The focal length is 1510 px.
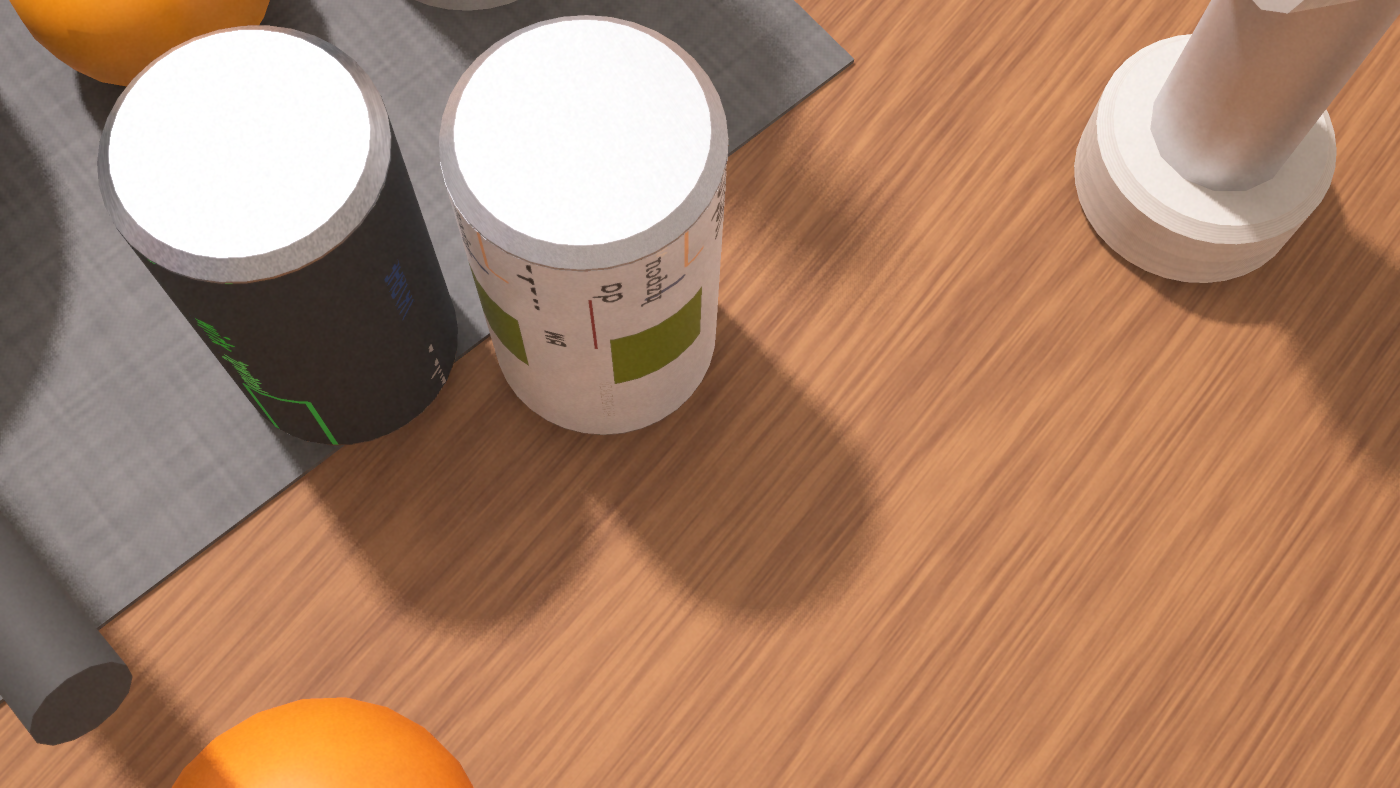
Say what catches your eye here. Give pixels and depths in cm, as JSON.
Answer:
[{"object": "can", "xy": [591, 216], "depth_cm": 33.4}]

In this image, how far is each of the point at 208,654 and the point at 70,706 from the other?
124 mm

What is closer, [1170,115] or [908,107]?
[1170,115]

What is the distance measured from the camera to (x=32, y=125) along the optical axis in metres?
0.48

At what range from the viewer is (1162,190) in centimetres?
44.0

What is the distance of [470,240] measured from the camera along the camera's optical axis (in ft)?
1.15

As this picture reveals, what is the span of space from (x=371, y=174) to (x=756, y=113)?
0.18 m

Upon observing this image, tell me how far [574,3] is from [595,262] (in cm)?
19.2

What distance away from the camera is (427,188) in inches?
18.61

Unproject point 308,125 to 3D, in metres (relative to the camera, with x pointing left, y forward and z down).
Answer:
(0.088, 0.341, -0.061)

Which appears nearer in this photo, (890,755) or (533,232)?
(533,232)

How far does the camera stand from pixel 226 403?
0.45 metres

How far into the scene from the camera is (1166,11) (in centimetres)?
50.2

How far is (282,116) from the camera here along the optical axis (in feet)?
1.12

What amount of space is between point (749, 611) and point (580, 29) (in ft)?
0.56

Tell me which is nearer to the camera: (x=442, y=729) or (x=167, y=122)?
(x=167, y=122)

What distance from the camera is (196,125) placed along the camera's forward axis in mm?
341

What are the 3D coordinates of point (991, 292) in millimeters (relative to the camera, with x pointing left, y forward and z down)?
(-90, 466, -31)
